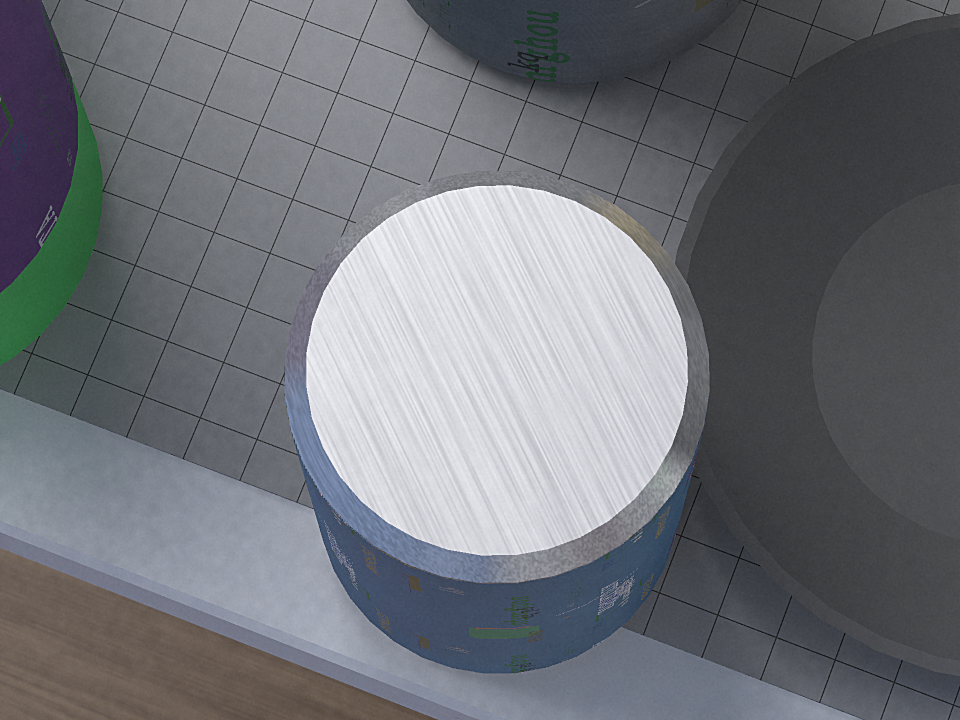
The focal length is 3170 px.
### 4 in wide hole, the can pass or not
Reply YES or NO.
YES

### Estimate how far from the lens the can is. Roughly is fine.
21 in

